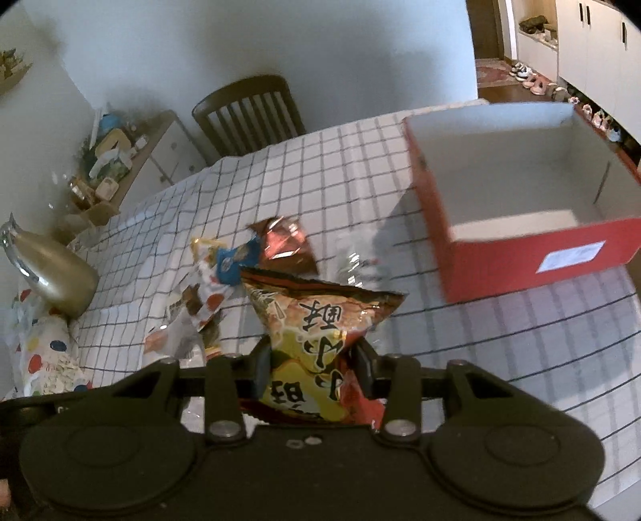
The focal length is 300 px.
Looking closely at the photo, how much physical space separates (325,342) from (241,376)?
4.3 centimetres

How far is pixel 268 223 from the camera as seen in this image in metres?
0.370

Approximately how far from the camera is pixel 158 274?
0.492 metres

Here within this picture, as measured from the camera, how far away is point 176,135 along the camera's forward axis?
104.6 centimetres

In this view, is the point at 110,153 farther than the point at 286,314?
Yes

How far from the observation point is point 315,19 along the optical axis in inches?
30.38

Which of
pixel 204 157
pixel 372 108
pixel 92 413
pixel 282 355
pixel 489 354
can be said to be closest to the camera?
pixel 92 413

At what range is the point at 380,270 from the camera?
1.130 feet

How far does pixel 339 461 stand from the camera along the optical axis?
0.156ft

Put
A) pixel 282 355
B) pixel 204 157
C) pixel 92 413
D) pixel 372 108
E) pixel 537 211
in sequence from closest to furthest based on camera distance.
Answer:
pixel 92 413 < pixel 282 355 < pixel 537 211 < pixel 372 108 < pixel 204 157

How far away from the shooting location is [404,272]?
0.333 meters

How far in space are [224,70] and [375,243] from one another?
1022 millimetres

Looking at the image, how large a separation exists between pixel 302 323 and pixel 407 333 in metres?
0.195

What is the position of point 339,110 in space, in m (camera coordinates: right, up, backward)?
(0.102, 0.676, -1.103)

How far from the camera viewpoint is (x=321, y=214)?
0.428m

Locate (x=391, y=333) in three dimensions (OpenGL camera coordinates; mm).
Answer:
(80, -62, -299)

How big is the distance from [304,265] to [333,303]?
22.6cm

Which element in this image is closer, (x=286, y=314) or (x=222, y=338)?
(x=286, y=314)

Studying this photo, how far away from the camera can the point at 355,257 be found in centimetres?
36.6

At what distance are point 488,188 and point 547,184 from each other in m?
0.099

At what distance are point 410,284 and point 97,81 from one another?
4.694 ft

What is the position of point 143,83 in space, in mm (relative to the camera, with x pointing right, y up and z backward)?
(-712, 788, -900)
